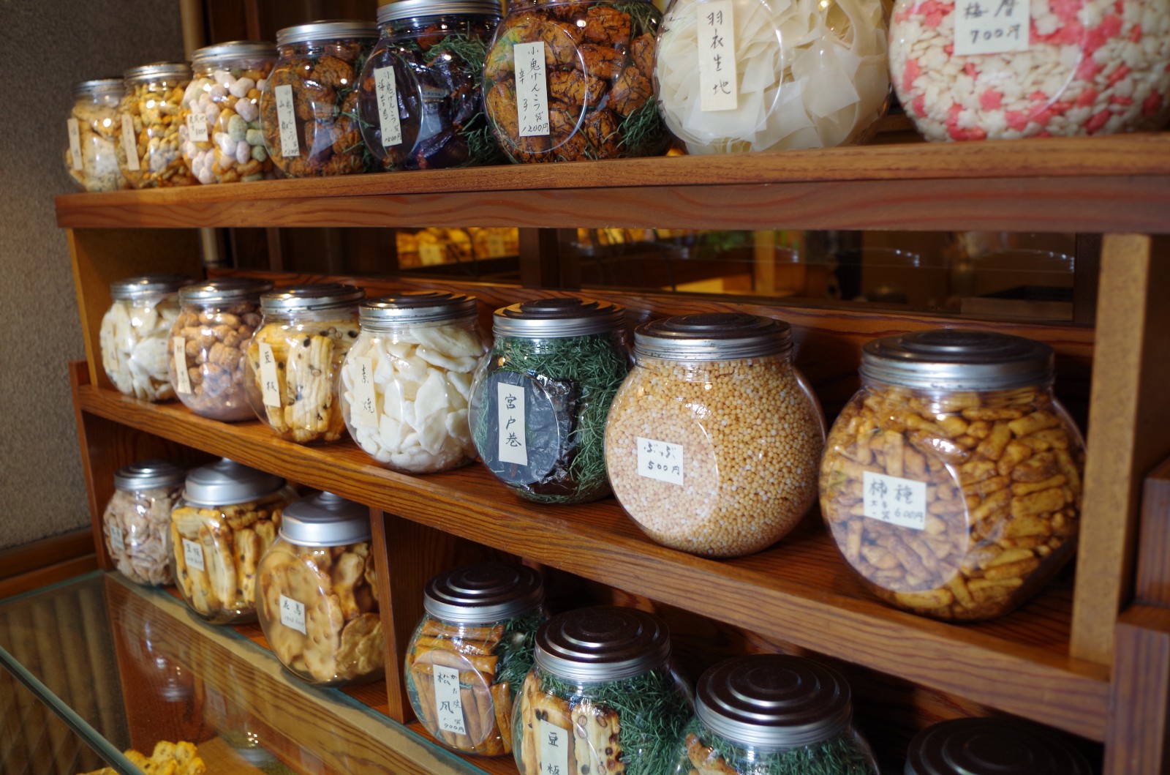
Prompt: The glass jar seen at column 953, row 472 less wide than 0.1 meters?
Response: No.

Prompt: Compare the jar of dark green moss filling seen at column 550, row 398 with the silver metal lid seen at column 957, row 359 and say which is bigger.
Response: jar of dark green moss filling

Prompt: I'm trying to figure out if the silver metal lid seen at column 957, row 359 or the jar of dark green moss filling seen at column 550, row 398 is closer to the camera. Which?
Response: silver metal lid

